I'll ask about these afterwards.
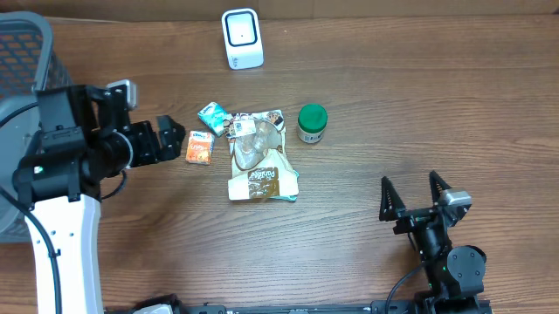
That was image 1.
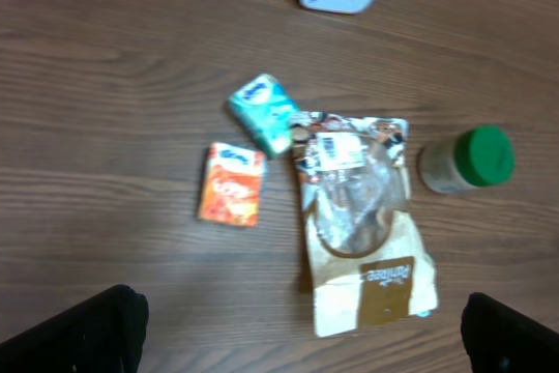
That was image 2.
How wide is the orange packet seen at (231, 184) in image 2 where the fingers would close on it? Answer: 54 mm
